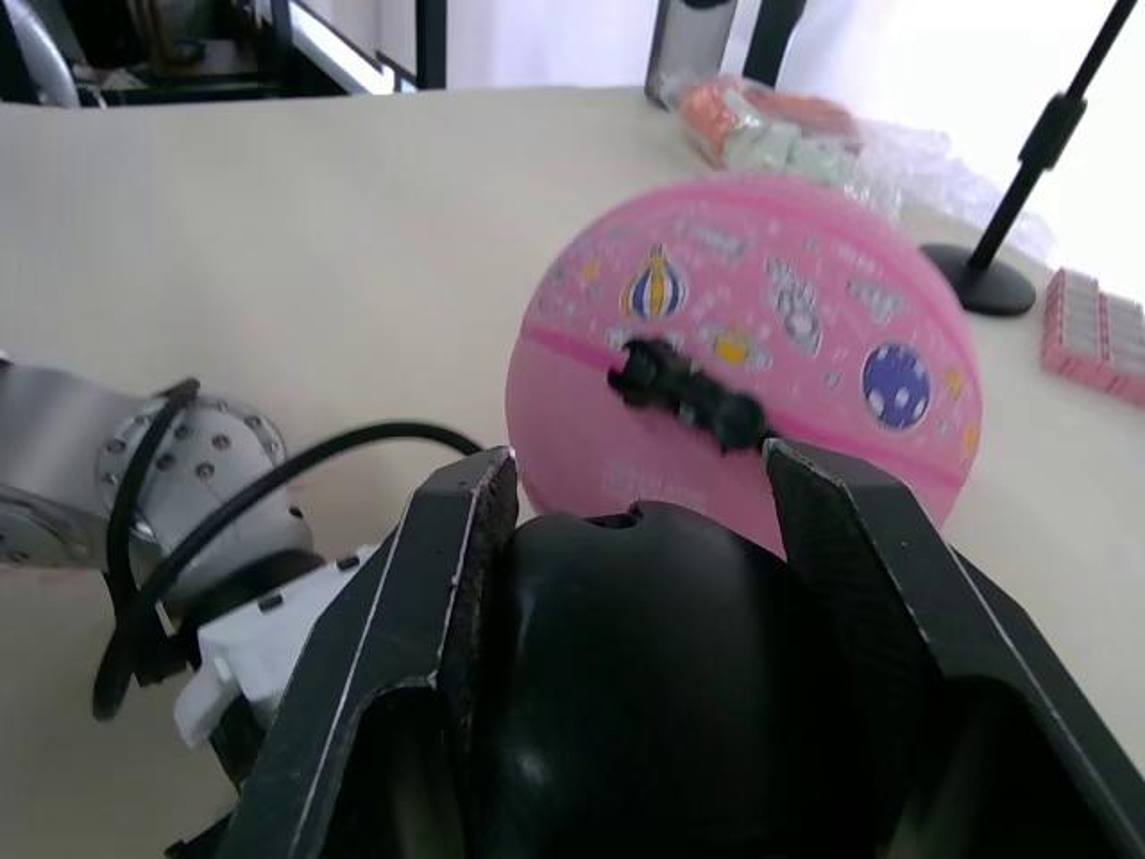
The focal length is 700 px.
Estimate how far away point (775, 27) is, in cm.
90.9
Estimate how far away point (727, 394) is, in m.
0.178
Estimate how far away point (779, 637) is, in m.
0.071
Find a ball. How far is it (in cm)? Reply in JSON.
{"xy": [773, 281], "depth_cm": 20.7}
